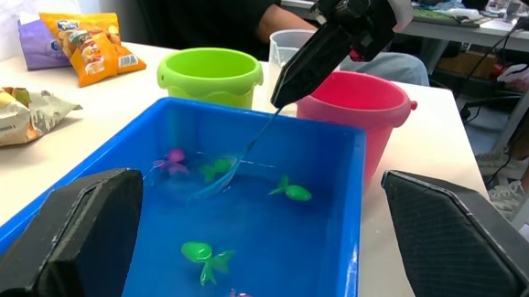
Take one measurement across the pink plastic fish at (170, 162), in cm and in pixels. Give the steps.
Real span ≈ 2.9 cm
Endpoints: (154, 166), (182, 160)
Apparent span = √((182 - 154)² + (166 - 160)²) = 29 px
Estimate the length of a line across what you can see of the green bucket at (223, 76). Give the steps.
Real span ≈ 10.9 cm
Endpoints: (159, 66), (262, 83)
Apparent span = √((262 - 159)² + (83 - 66)²) = 104 px
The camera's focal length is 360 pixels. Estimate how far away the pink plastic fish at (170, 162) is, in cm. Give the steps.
Depth = focal length × real span / apparent span = 360 × 2.9 / 29 = 36.0 cm
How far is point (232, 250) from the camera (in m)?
0.27
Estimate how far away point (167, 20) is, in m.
0.93
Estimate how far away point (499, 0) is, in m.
1.15
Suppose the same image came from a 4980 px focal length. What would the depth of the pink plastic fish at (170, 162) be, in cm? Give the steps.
Depth = focal length × real span / apparent span = 4980 × 2.9 / 29 = 498.0 cm
